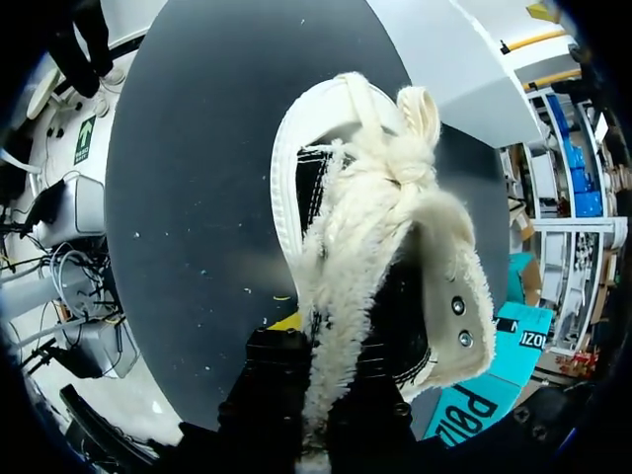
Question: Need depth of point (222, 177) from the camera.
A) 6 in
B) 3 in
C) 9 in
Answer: A

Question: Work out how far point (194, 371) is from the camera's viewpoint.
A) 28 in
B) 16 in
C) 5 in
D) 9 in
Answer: C

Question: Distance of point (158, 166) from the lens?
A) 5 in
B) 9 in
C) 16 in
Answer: A

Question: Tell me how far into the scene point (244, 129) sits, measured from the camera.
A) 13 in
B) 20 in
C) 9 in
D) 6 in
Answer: D

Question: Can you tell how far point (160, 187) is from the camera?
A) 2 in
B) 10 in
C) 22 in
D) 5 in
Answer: D

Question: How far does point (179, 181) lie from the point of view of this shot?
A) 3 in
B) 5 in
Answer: B

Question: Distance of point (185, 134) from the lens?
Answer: 5 in

